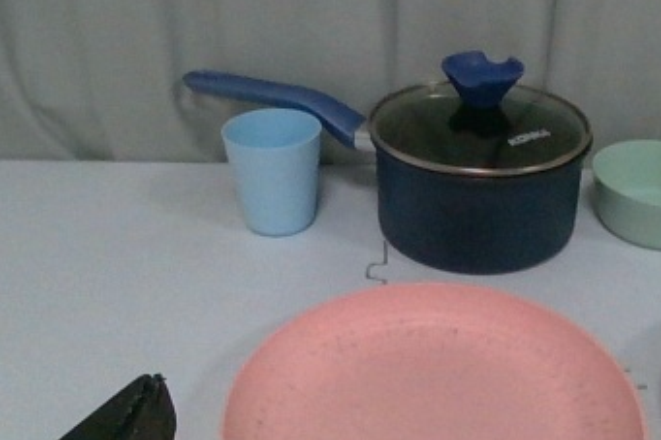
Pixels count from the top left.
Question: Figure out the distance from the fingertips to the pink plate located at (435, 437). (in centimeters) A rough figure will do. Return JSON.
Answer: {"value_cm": 36}

